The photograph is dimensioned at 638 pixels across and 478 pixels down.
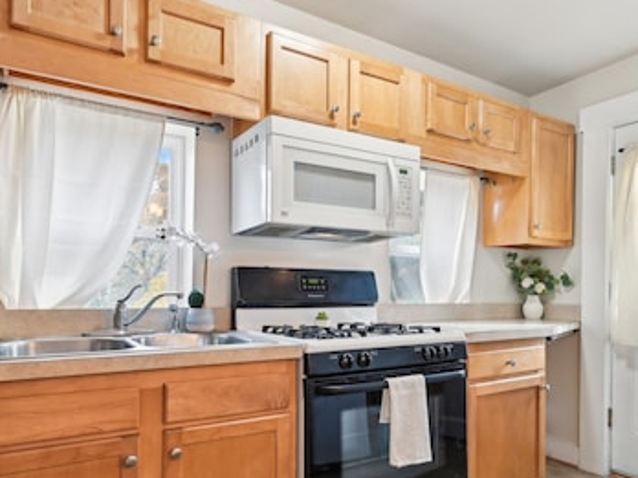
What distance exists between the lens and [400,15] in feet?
8.62

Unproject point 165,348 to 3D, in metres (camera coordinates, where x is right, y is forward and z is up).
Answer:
(-0.47, 1.41, -0.34)

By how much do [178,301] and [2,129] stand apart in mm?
921

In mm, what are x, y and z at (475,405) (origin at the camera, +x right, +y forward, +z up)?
(699, 2090, -755)

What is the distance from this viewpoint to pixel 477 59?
3.11 m

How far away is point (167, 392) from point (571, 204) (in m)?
2.86

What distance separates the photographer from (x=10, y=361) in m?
1.16

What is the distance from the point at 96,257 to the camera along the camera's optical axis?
6.30 feet

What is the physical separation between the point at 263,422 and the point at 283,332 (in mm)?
509

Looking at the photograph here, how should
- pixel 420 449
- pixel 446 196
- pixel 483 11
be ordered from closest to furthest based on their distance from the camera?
pixel 420 449, pixel 483 11, pixel 446 196

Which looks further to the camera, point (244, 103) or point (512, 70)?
point (512, 70)

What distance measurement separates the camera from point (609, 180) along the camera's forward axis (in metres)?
3.04

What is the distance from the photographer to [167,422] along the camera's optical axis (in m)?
1.36

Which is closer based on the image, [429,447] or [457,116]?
[429,447]

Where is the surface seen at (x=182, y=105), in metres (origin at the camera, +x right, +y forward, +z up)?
(-0.52, 1.85, 0.49)

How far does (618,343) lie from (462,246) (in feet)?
3.49

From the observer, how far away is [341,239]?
8.10ft

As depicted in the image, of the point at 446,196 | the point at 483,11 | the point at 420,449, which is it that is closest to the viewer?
the point at 420,449

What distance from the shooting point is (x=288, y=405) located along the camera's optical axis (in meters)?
1.58

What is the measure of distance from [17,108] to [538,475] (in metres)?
2.82

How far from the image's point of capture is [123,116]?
2025mm

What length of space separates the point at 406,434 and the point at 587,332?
6.18 ft

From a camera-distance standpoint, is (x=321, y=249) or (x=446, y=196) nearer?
(x=321, y=249)
